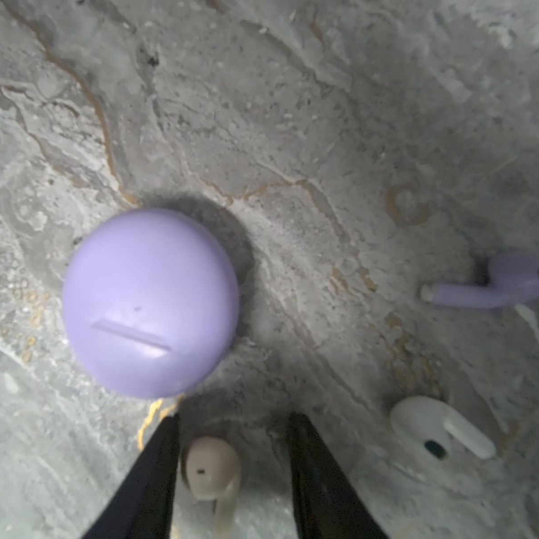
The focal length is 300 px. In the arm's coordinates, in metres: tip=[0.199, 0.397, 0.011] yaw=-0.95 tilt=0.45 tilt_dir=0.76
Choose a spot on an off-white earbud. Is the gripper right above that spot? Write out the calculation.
Off-white earbud: pixel (211, 466)
Where the gripper would land: (231, 427)
Offset right in the image ≈ -0.005 m
Offset up in the image ≈ -0.006 m
Image right, in the arm's axes = (cos(yaw), sin(yaw)) = (cos(-0.95), sin(-0.95)) = (0.582, -0.813)
Image up, in the arm's axes = (-sin(yaw), cos(yaw)) = (0.813, 0.582)
Move = offset right · image right + offset up · image up = -0.005 · (0.582, -0.813) + (-0.006) · (0.813, 0.582) = (-0.008, 0.001) m
Goal = tip + move = (0.199, 0.397) + (-0.008, 0.001) = (0.191, 0.398) m
Distance to move = √((-0.008)² + 0.001²) = 0.008 m
Lined up (within 0.02 m)? 0.008 < 0.02, so yes
